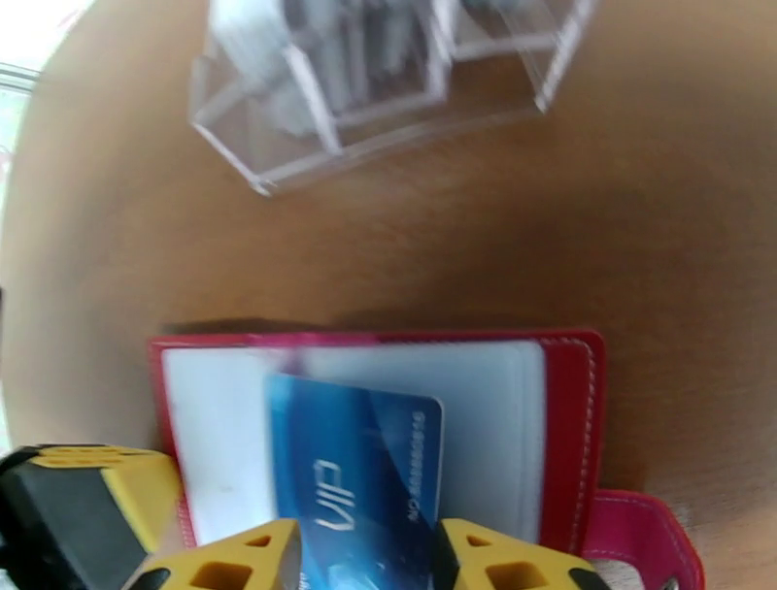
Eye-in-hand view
If the camera swivels sideways, in which direction, right or left, is the card holder located at [569, 426] lost before it is ever centred?
Answer: Left
After mirroring the image horizontally, which of the two has the smaller x coordinate, the blue credit card marked VIP or the pockets?
Answer: The pockets
If the image is turned a quarter turn clockwise, does the pockets end up lower or higher than the blue credit card marked VIP?
Answer: Lower
